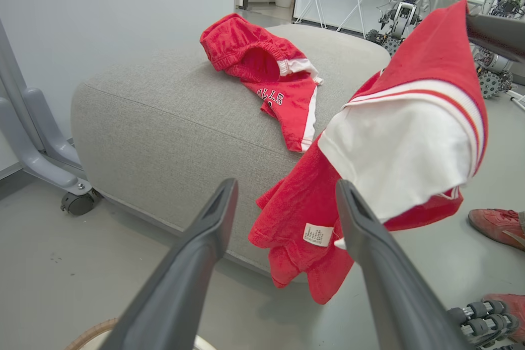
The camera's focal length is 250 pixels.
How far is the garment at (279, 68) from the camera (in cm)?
38.7
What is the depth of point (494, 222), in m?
0.717
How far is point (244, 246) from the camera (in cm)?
41.1
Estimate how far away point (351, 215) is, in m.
0.087
